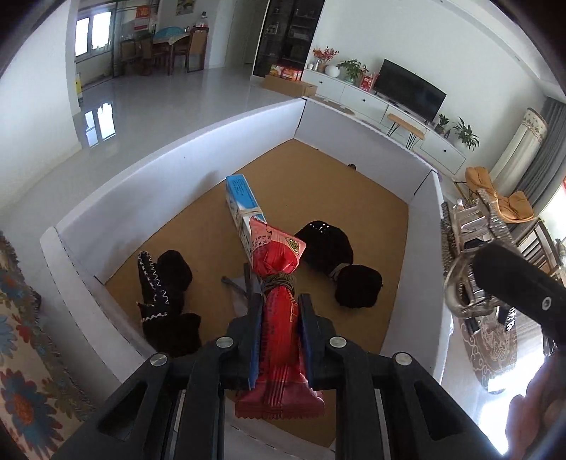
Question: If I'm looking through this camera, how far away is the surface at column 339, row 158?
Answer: It's about 16.8 in away.

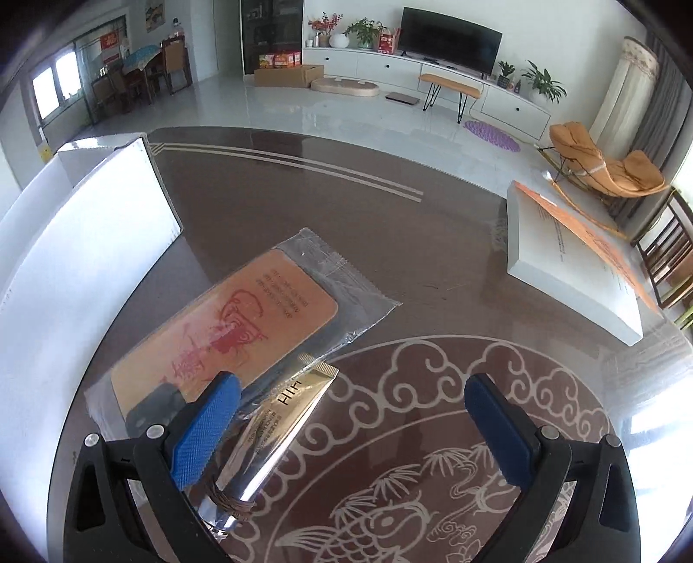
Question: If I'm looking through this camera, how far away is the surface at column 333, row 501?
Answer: It's about 4.5 in away.

